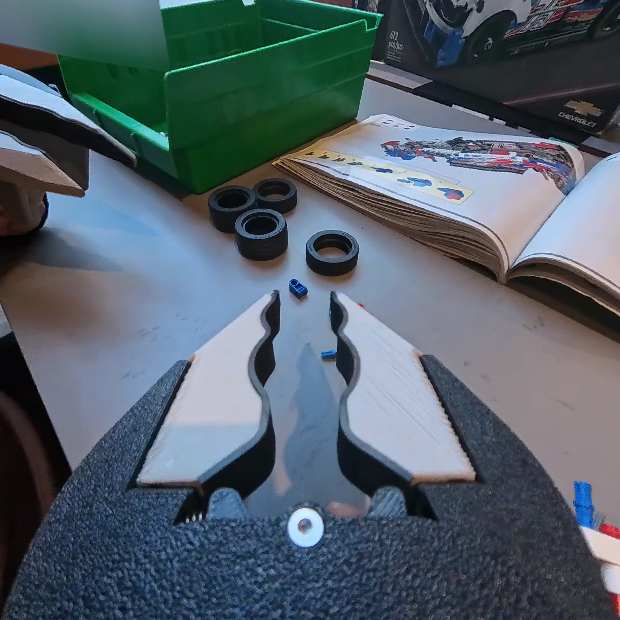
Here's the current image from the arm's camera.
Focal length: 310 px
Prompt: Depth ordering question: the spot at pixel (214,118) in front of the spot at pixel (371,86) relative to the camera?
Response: Yep.

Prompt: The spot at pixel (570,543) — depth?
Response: Approximately 0.051 m.

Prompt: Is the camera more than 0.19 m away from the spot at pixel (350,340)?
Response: Nope.

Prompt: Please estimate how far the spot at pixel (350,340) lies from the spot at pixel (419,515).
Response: Around 0.053 m, point to point.

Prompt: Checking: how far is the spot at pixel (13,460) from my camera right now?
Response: The spot at pixel (13,460) sits about 0.219 m away.

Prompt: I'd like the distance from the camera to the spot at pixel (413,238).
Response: Close to 0.283 m.

